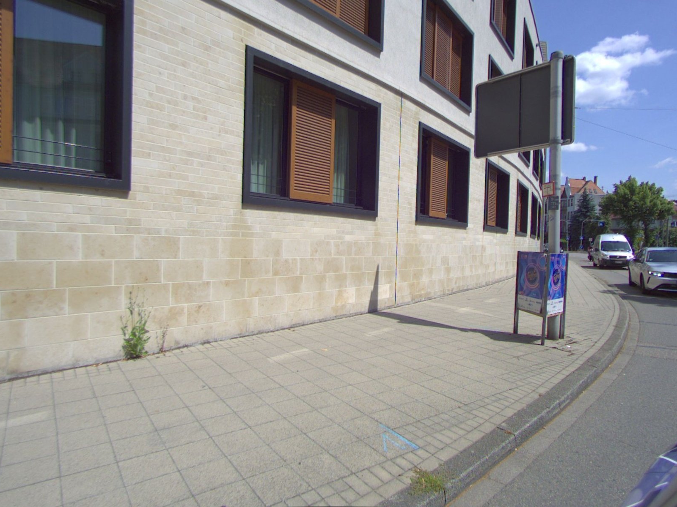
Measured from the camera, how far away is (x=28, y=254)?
3998mm

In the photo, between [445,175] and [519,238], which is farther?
[519,238]

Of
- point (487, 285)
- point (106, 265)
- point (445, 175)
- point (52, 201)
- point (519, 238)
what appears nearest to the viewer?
point (52, 201)

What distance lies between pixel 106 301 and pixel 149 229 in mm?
897

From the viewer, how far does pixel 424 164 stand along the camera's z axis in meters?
9.93

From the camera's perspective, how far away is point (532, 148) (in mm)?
19143

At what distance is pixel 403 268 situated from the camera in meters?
8.69

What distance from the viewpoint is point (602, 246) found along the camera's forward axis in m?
27.2

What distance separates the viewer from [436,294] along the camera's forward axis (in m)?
9.94

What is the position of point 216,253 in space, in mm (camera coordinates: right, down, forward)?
(-1588, -2, 5445)

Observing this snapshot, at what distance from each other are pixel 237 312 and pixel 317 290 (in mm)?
1527

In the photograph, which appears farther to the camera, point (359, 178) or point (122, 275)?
point (359, 178)

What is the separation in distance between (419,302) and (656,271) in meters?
8.70

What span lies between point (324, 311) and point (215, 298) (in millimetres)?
2043

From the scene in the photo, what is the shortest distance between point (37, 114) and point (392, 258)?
19.8 ft

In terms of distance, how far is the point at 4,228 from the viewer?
387 centimetres

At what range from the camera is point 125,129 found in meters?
4.54

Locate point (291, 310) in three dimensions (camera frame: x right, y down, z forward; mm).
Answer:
(-717, 838, 6429)

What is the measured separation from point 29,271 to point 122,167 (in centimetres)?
134

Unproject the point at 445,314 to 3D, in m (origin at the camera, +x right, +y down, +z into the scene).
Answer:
(1.94, 1.07, 7.63)

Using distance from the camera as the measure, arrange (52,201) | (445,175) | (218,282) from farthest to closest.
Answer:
(445,175)
(218,282)
(52,201)

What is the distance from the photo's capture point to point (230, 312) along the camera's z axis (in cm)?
561

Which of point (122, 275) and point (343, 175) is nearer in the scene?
point (122, 275)
